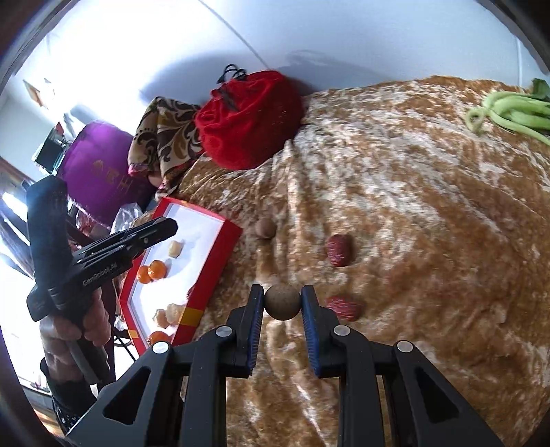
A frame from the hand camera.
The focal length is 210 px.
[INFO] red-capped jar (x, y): no red-capped jar visible
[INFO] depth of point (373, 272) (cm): 15.9
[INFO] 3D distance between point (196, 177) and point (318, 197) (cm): 26.4
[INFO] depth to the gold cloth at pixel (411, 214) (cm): 15.1
